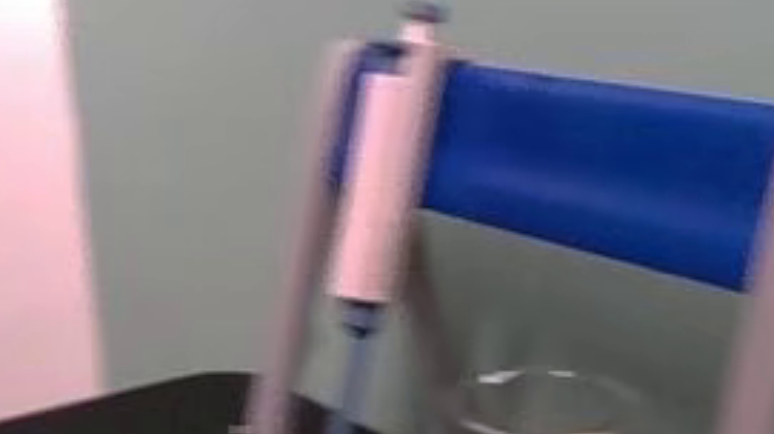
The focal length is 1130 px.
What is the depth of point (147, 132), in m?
0.913
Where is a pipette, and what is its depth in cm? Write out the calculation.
Pixel: (387, 164)
Edge pixels: (335, 246), (402, 258)
Apparent size = √((402 - 335)² + (258 - 246)²) = 68 px
Real size ≈ 3.2 cm
Distance from the camera = focal length × real size / apparent size = 1130 × 3.2 / 68 = 53.2 cm
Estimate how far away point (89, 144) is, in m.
0.989
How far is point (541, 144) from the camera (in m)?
0.472
